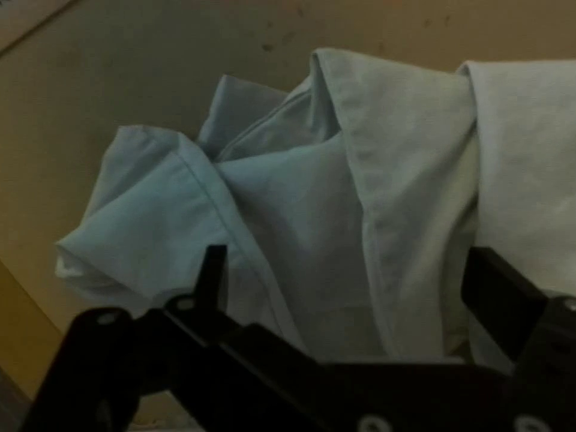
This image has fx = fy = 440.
The estimated depth of the surface at [515, 204] from the camera is 163 mm.
The actual distance between the surface at [260, 76] and the surface at [515, 204] is close to 123 mm.
The estimated depth of the surface at [260, 76] from the camera is 211 mm.
The distance of the surface at [518, 171] from the surface at [499, 260] is about 36 mm.
The surface at [518, 171] has a depth from the camera of 162 mm.
